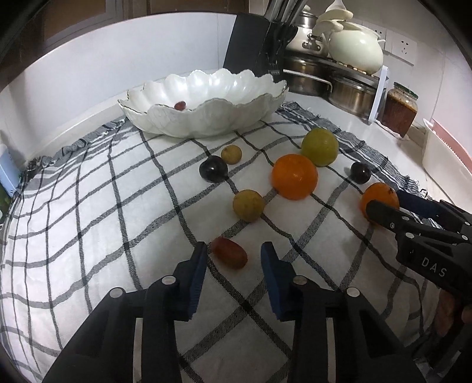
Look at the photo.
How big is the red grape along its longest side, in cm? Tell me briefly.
About 2.9 cm.
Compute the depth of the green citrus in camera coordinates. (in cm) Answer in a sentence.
I'd estimate 18.5 cm.
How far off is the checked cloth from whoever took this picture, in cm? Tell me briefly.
16.4 cm, roughly.
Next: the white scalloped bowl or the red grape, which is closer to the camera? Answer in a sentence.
The red grape is closest.
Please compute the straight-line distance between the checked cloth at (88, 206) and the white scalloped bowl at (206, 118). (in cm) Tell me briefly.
Estimated: 17.4 cm.
